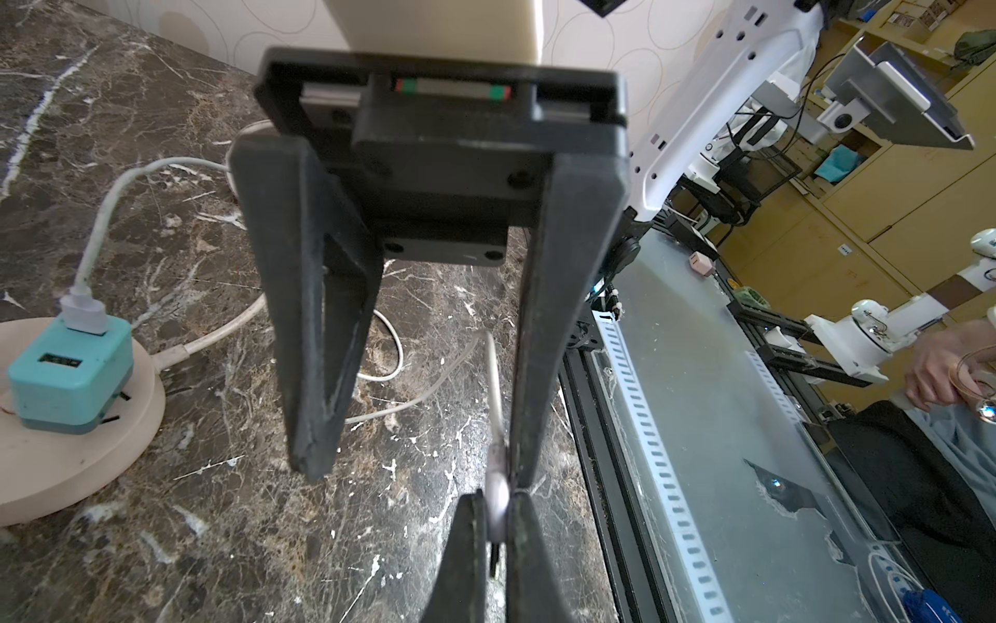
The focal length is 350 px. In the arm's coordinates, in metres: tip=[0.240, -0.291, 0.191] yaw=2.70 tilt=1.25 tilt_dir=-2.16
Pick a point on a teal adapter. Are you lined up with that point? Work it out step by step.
Teal adapter: at (81, 362)
Going straight down, the gripper lands at: (376, 592)
Error right in the image ≈ -0.164 m
Error up in the image ≈ 0.066 m
Image right, in the arm's axes = (cos(yaw), sin(yaw)) = (cos(2.70), sin(2.70)) = (-0.904, 0.427)
Image up, in the arm's axes = (-sin(yaw), cos(yaw)) = (-0.427, -0.904)
Move = error right × image right + error up × image up = -0.164 × (-0.904, 0.427) + 0.066 × (-0.427, -0.904) = (0.120, -0.130) m
Target = tip + move = (0.240, -0.291) + (0.120, -0.130) = (0.360, -0.421) m
Length of the move = √(0.120² + (-0.130)²) = 0.177 m
Lined up (within 0.02 m)? 0.177 ≥ 0.02, so no
